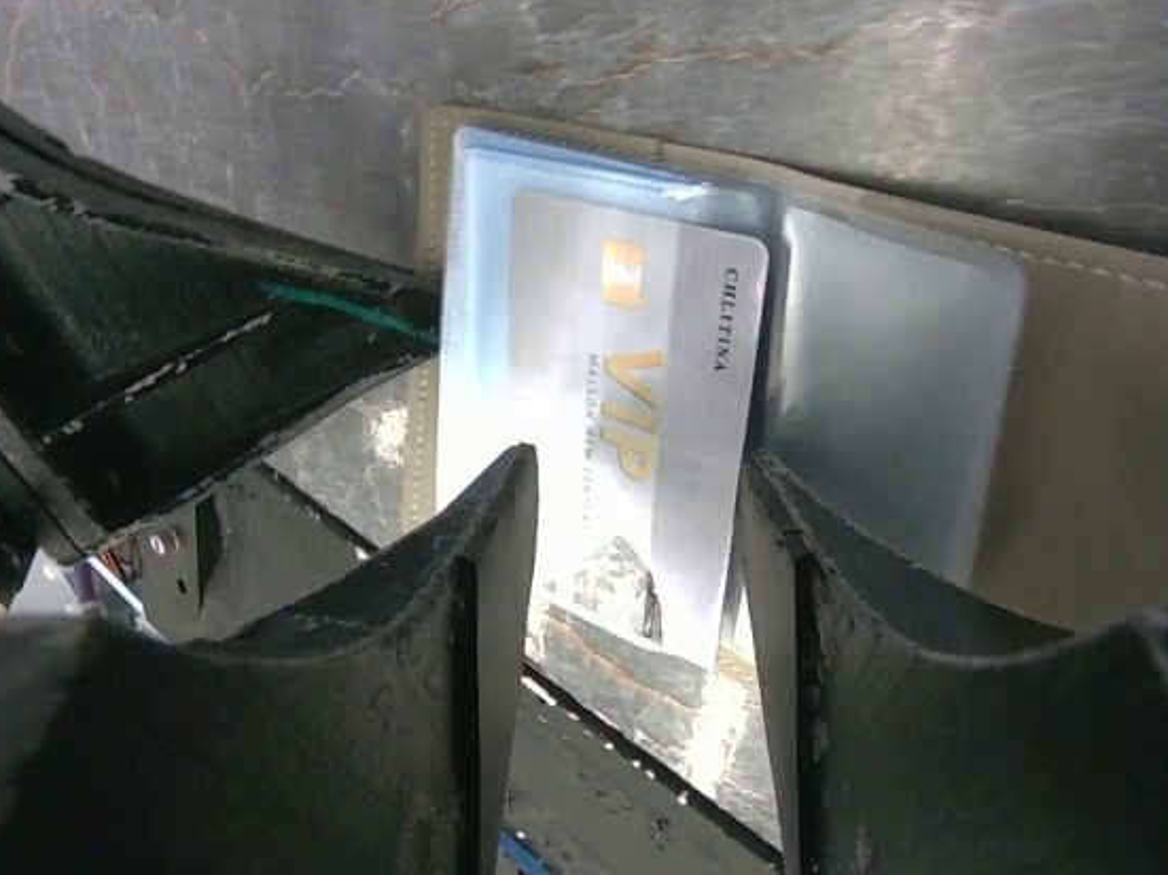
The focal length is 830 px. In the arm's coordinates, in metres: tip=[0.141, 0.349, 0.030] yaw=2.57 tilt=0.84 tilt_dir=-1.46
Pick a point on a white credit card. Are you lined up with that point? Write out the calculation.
White credit card: pixel (634, 308)
Where the gripper would land if lowered vertically: (661, 453)
Error right in the image ≈ -0.005 m
Error up in the image ≈ 0.026 m
Image right, in the arm's axes = (cos(yaw), sin(yaw)) = (cos(2.57), sin(2.57)) = (-0.841, 0.541)
Image up, in the arm's axes = (-sin(yaw), cos(yaw)) = (-0.541, -0.841)
Move = error right * image right + error up * image up = -0.005 * (-0.841, 0.541) + 0.026 * (-0.541, -0.841) = (-0.010, -0.025) m
Goal = tip + move = (0.141, 0.349) + (-0.010, -0.025) = (0.131, 0.324) m
Length of the move = sqrt((-0.010)^2 + (-0.025)^2) = 0.027 m
Lined up (within 0.02 m)? 0.027 >= 0.02, so no
